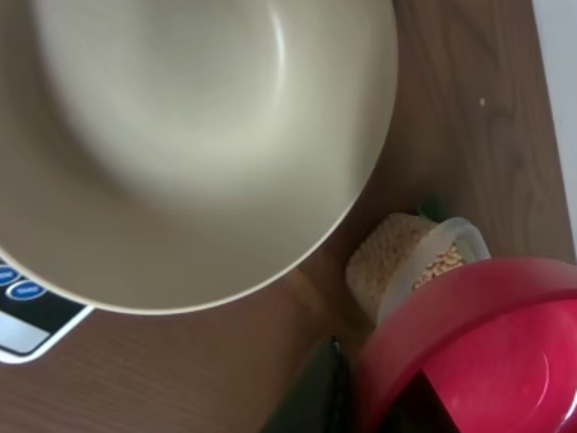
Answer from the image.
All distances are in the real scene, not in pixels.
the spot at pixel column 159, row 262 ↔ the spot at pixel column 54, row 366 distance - 13.4 cm.
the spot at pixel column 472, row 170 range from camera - 46.8 cm.
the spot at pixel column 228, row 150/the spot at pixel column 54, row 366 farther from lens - The spot at pixel column 54, row 366.
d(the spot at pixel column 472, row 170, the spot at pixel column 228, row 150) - 30.3 cm.
